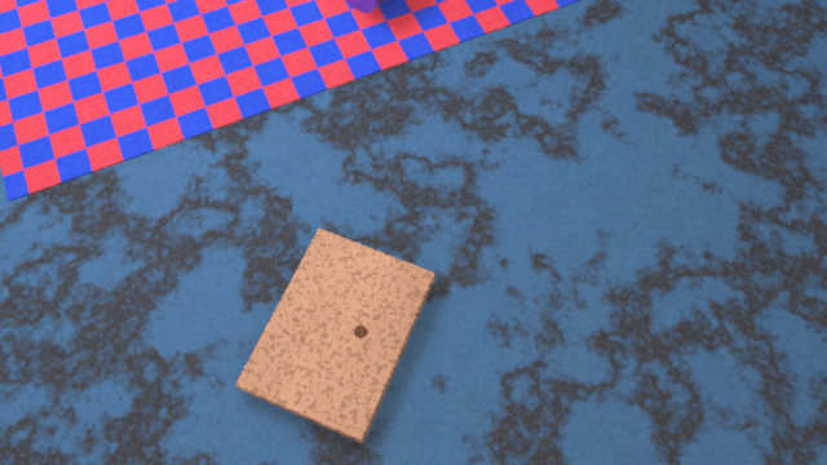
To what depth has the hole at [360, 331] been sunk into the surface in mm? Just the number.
7

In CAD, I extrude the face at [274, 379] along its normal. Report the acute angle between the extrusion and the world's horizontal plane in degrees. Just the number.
90

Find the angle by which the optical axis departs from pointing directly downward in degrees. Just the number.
25

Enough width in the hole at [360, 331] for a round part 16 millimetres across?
nope

